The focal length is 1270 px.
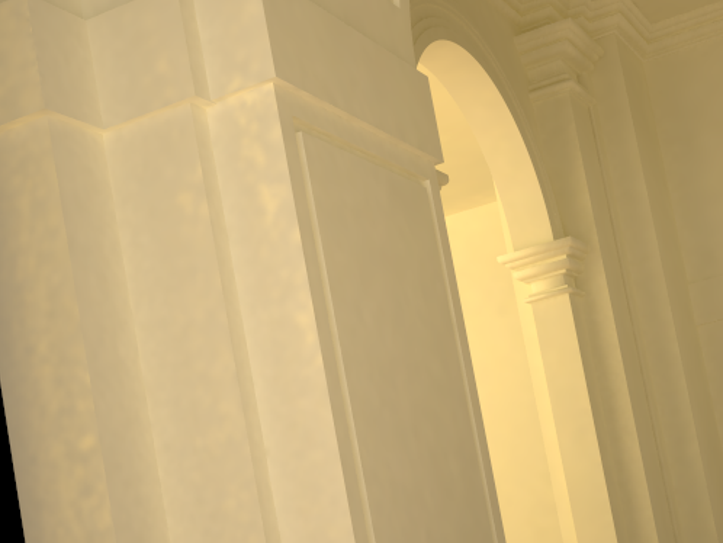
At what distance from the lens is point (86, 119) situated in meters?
4.92

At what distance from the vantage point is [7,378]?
4731mm

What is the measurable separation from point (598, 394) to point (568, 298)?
0.89m

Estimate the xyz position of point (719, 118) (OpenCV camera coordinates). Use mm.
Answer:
(3543, -1517, 12612)

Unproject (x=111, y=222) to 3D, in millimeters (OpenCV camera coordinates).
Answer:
(-927, -170, 4931)

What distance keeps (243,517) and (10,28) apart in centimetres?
193

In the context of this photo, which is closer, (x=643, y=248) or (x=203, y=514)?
(x=203, y=514)

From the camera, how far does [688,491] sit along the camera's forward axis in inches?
443

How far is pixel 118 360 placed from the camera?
4.73 meters

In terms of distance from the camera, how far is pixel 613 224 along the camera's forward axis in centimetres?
1174

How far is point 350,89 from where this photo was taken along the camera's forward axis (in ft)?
17.5

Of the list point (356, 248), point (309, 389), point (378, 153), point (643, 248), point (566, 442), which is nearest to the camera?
point (309, 389)

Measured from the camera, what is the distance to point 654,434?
1128 centimetres

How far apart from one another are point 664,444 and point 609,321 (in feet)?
4.38

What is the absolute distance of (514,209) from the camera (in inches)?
436

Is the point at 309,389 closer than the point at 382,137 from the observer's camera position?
Yes

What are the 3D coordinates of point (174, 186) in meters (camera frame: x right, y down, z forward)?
(-0.68, -0.30, 4.86)

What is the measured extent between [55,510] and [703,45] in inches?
389

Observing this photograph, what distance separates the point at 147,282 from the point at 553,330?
21.4 feet

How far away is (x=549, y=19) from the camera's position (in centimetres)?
1179

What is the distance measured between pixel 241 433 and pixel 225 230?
2.53 feet

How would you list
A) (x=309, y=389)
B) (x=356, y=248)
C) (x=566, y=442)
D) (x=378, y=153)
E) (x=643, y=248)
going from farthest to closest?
(x=643, y=248) → (x=566, y=442) → (x=378, y=153) → (x=356, y=248) → (x=309, y=389)

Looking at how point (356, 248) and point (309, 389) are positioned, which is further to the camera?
point (356, 248)
